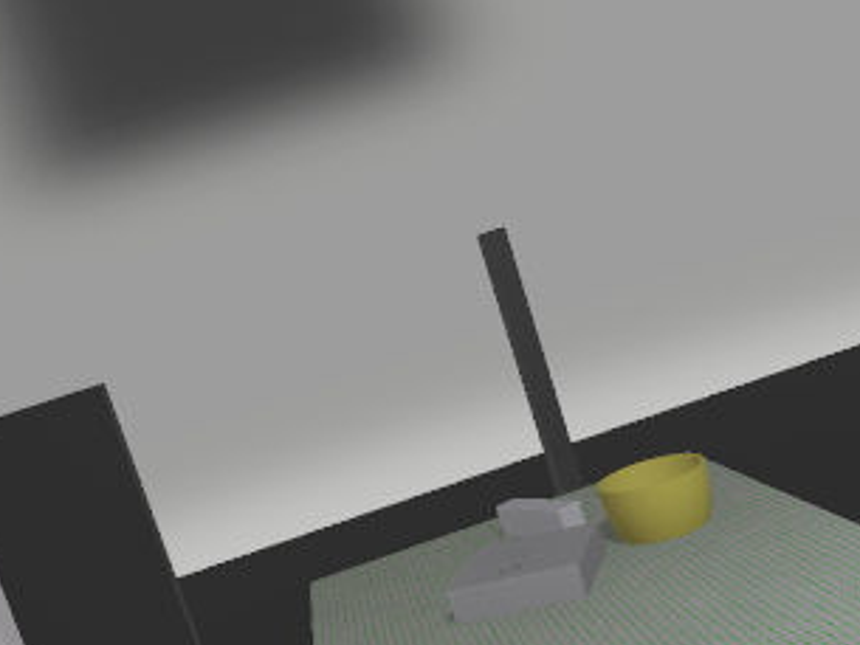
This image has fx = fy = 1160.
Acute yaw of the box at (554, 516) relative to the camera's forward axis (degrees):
31
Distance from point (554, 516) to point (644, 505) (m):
0.143
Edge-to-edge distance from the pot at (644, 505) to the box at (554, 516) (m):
0.045
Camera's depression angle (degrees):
4
